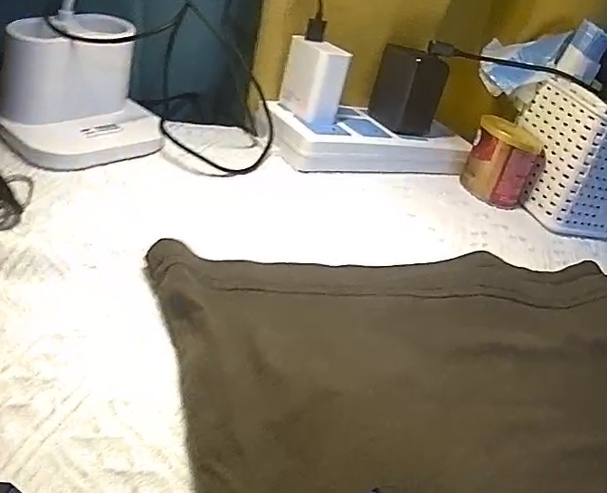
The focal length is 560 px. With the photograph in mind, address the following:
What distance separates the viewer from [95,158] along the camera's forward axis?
0.314 metres

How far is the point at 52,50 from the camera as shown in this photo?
0.980ft

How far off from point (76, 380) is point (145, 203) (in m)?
0.133

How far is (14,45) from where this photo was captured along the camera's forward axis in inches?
11.50

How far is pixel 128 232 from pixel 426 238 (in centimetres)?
18.9

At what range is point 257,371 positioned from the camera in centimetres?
20.8

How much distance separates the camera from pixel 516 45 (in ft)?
1.493

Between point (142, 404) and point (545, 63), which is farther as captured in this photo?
point (545, 63)

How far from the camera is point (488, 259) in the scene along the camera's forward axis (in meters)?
0.341

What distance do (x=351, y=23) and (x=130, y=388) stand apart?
32.6 centimetres

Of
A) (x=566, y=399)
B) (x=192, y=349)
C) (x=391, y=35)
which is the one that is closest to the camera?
(x=192, y=349)

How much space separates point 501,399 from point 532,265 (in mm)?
166

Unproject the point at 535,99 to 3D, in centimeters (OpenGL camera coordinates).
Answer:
(20.4, 13.3, -44.7)

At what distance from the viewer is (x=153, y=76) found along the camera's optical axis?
391mm

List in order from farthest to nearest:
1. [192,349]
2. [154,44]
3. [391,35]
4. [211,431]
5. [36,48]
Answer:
[391,35], [154,44], [36,48], [192,349], [211,431]

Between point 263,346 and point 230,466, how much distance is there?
2.21 inches

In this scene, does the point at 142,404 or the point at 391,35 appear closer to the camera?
the point at 142,404

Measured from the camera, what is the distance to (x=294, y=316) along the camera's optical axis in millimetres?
240

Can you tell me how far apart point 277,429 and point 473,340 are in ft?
0.425

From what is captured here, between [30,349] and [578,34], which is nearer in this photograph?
[30,349]

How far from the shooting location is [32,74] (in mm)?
302

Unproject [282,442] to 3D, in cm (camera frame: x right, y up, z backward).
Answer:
(-0.6, -6.8, -18.6)

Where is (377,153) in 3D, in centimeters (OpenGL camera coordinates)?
(5.6, 7.0, -41.1)
